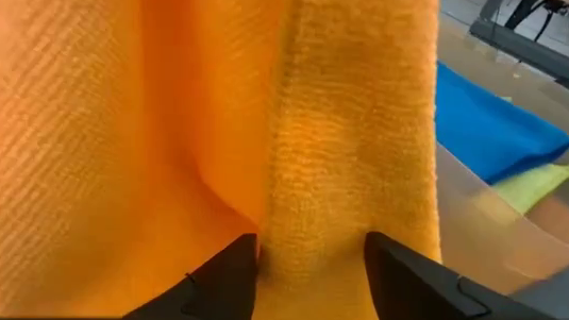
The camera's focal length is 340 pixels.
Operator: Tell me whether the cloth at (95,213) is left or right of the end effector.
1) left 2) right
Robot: 1
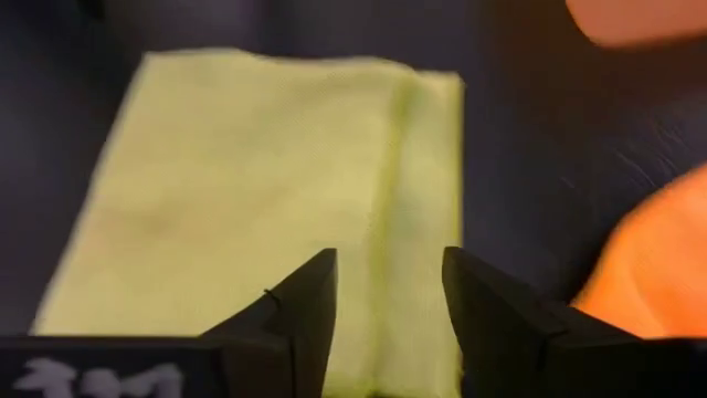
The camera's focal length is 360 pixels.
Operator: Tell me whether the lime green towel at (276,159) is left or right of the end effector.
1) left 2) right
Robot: 1
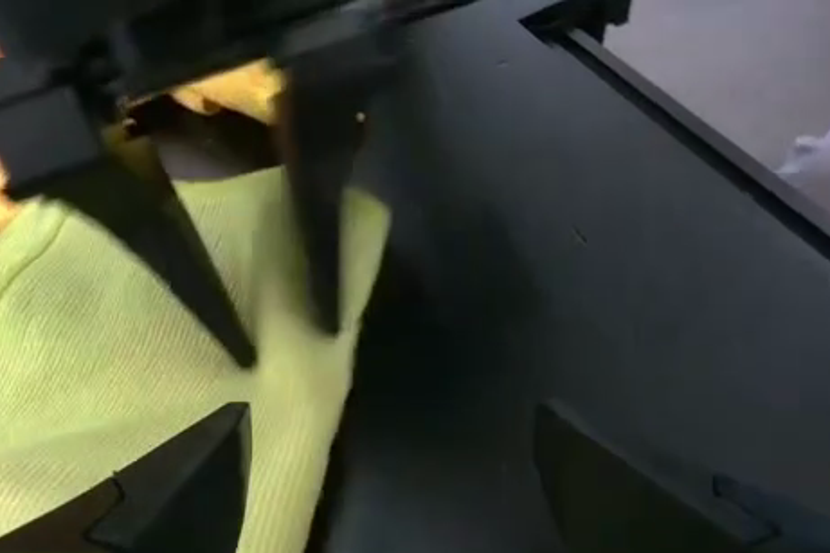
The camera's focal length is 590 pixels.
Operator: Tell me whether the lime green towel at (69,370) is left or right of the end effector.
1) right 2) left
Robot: 2
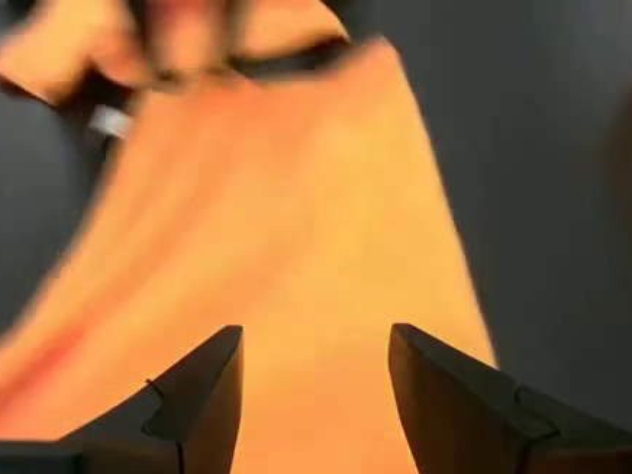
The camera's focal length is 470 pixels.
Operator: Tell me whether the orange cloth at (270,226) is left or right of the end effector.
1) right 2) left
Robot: 2
